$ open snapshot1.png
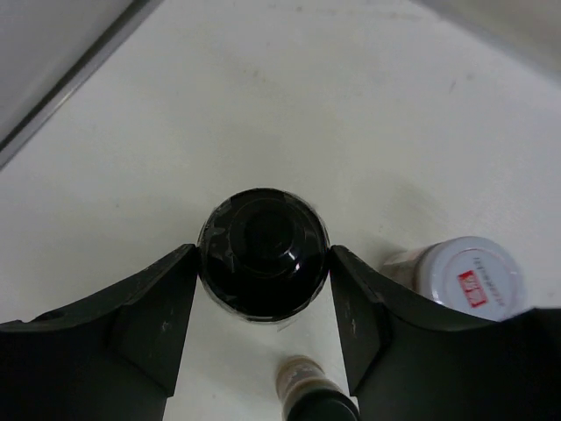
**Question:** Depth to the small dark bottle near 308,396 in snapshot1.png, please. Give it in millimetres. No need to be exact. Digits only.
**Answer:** 177

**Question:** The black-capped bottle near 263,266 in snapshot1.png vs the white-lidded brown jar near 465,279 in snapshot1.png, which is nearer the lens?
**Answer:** black-capped bottle

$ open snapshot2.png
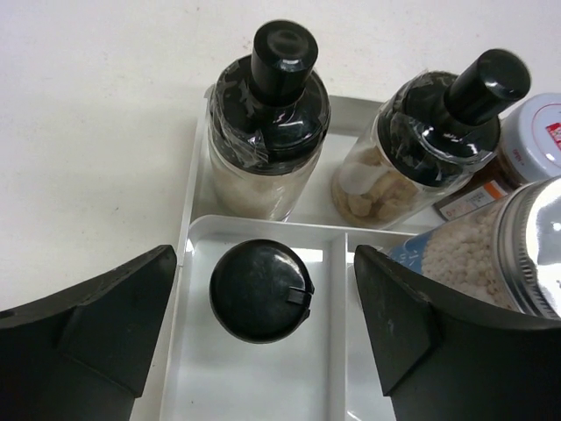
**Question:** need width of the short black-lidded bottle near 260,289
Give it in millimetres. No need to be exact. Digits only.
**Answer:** 41

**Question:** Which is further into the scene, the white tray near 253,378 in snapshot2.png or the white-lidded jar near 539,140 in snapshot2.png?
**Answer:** white tray

